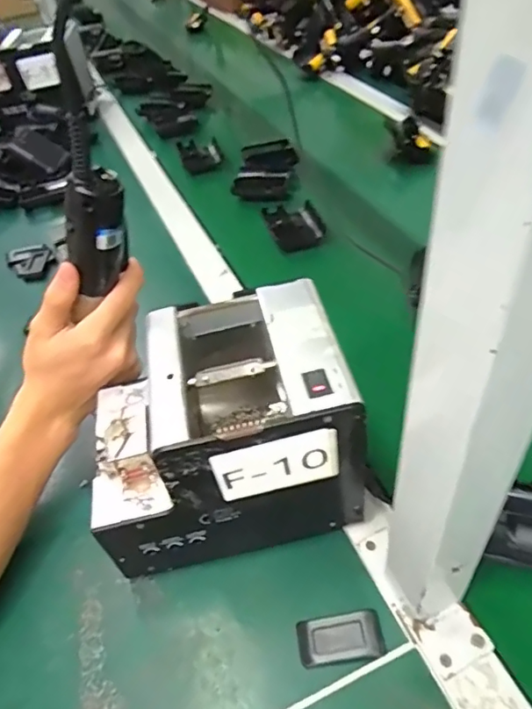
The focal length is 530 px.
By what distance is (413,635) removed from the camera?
348 mm

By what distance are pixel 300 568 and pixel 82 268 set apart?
0.881ft

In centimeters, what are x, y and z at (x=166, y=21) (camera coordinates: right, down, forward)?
(-33.0, -110.4, 176.1)

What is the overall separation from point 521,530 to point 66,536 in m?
0.349

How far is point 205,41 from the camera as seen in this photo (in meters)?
1.436

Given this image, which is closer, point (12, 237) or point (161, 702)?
point (161, 702)

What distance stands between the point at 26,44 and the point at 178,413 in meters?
0.939

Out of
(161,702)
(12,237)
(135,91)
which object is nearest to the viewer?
(161,702)

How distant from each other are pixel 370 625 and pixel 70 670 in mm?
201

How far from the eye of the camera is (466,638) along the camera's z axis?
0.343m

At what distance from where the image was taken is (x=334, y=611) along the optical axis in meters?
0.360

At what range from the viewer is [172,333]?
1.190 feet

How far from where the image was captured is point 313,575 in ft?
1.238

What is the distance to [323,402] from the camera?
1.003 ft

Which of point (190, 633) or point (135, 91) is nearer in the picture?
point (190, 633)

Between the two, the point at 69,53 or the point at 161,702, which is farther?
the point at 69,53

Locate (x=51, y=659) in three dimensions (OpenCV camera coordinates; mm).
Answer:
(-145, 206, 359)

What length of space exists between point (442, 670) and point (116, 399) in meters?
0.290

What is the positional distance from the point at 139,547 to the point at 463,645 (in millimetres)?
221

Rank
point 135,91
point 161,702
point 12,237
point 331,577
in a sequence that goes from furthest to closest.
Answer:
point 135,91
point 12,237
point 331,577
point 161,702

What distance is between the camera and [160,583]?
39.3 centimetres

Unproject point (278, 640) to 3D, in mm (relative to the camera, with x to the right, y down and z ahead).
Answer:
(8, 190, 352)

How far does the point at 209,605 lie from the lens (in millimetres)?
376
